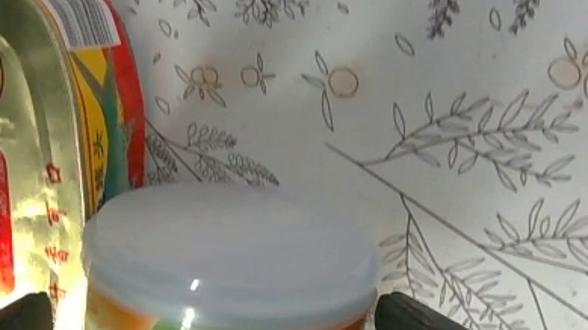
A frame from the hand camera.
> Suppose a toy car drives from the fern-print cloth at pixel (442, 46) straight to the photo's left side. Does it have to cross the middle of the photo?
Yes
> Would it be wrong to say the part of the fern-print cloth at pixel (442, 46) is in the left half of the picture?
Yes
